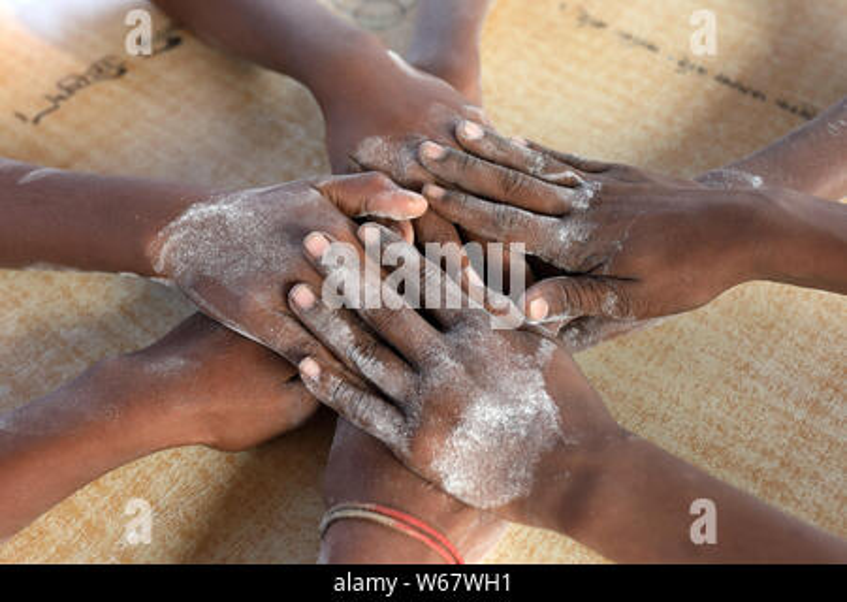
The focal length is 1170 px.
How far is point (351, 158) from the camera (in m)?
0.648
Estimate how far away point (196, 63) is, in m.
0.764
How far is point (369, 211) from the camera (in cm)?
60.1
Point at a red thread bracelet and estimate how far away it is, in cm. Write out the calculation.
Location: (394, 523)
Edge pixels: (330, 508), (460, 554)
Size in pixels = √((460 - 330)² + (554 - 508)²) = 138 px
Real size ≈ 6.3 cm
Depth = focal length · real size / size in pixels = 1170 · 6.3 / 138 = 53.4 cm
